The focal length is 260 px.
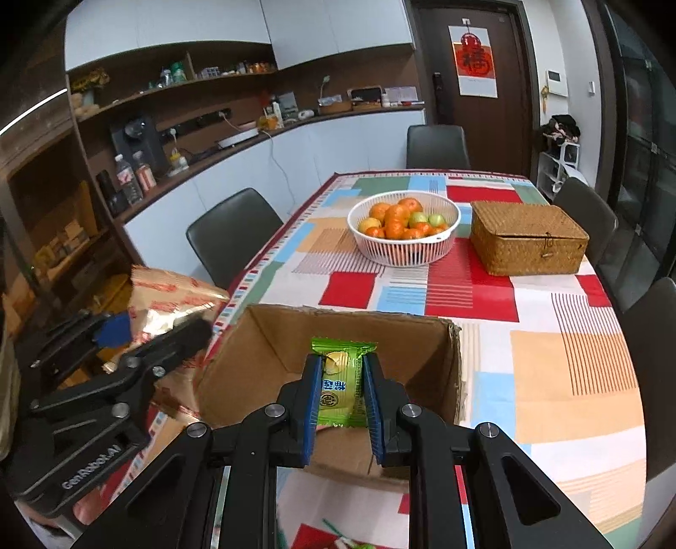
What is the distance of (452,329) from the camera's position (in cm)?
21.9

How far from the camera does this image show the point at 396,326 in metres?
0.24

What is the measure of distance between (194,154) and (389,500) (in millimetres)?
1803

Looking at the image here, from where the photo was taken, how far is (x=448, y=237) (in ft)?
1.53

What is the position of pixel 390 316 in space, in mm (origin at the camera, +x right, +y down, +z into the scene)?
(46, 24, 244)

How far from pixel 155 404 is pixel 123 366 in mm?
48

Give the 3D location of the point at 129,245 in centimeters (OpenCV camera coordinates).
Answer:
(-80.4, -17.3, 73.6)

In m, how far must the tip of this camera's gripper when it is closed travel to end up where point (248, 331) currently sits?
0.20

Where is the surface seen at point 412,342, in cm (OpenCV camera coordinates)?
(7.2, 5.2, 25.4)

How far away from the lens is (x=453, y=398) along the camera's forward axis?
0.579 ft

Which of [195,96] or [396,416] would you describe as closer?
[396,416]

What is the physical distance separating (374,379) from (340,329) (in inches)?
6.76

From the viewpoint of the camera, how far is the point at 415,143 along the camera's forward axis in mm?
1380

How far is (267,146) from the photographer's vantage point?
4.425 feet

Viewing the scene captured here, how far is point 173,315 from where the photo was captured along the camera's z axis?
116 millimetres

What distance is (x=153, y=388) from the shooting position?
3.31 inches

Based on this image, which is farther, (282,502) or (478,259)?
(478,259)

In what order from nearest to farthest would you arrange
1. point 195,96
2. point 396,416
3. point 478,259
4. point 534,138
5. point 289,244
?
point 396,416, point 478,259, point 289,244, point 195,96, point 534,138

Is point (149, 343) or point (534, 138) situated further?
point (534, 138)

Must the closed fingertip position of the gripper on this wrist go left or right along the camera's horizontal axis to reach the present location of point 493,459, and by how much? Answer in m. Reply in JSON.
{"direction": "right", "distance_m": 0.042}

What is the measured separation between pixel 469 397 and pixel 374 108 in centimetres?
193.8

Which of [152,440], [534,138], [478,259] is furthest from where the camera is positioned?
[534,138]

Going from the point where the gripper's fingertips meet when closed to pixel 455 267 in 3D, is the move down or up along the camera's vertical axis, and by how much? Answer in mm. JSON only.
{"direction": "up", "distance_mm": 84}

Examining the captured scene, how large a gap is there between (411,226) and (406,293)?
16.6 centimetres

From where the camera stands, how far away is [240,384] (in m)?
0.28

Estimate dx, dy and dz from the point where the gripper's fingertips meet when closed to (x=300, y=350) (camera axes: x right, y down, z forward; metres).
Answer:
(-0.054, 0.039, 0.196)

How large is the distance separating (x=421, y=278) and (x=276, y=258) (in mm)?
360
